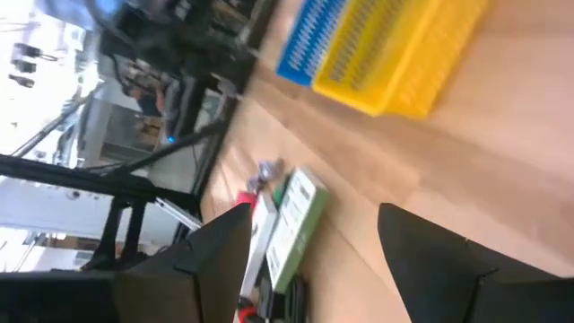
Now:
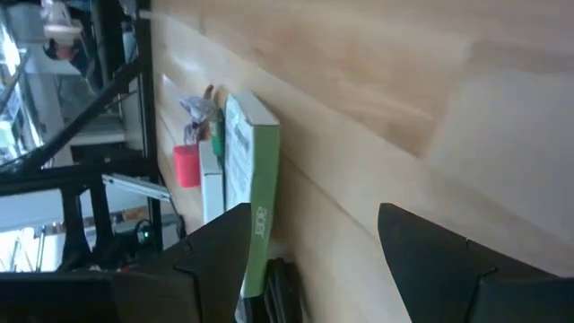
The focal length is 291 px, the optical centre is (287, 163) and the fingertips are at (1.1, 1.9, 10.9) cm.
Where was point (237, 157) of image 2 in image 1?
[297, 203]
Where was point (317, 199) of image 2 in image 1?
[337, 241]
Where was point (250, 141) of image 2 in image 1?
[312, 193]
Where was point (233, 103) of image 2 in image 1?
[299, 172]
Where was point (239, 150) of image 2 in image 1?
[300, 199]
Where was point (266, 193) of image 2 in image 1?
[309, 229]
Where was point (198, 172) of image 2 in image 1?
[252, 211]
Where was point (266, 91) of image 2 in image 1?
[320, 172]
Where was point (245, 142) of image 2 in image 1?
[307, 195]
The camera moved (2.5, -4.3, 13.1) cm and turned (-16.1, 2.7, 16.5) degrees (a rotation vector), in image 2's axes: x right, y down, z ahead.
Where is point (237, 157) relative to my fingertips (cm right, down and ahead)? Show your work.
Same point in image 1: (297, 203)
Lens distortion: small
With the camera's turn undone = (297, 203) rotated by (16.1, -2.7, -16.5) degrees = (283, 119)
Disparity in x = 283 - 237 = 46 px
Pixels from centre = 283 - 287 = -4 px
Depth = (focal length * move right - pixels from centre * move ahead) / disparity = (291 * 2.5 - (-4) * 13.1) / 46 = (727.5 - (-52.4)) / 46 = 779.9 / 46 = 17.0 cm
Right of the camera = (x - centre x) * depth / focal length = (237 - 287) * 17.0 / 291 = -2.9 cm
Down from the camera = (y - centre y) * depth / focal length = (157 - 163) * 17.0 / 291 = -0.4 cm
From the fingertips = (right, down, depth) - fingertips = (-2.9, -0.4, 17.0) - (1.1, 1.9, 10.9) = (-4.0, -2.3, 6.1) cm
Between the fingers? no
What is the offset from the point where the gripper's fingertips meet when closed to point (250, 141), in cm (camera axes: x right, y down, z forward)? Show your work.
Same point in image 1: (312, 193)
Lens distortion: small
With the camera's turn undone = (312, 193) rotated by (16.1, -2.7, -16.5) degrees = (294, 105)
Disparity in x = 294 - 250 = 44 px
Pixels from centre = 294 - 287 = 7 px
Depth = (focal length * move right - pixels from centre * move ahead) / disparity = (291 * 2.5 - 7 * 13.1) / 44 = (727.5 - 91.7) / 44 = 635.8 / 44 = 14.4 cm
Right of the camera = (x - centre x) * depth / focal length = (250 - 287) * 14.4 / 291 = -1.8 cm
Down from the camera = (y - centre y) * depth / focal length = (141 - 163) * 14.4 / 291 = -1.1 cm
From the fingertips = (right, down, depth) - fingertips = (-1.8, -1.1, 14.4) - (1.1, 1.9, 10.9) = (-2.9, -3.0, 3.5) cm
Between the fingers? no
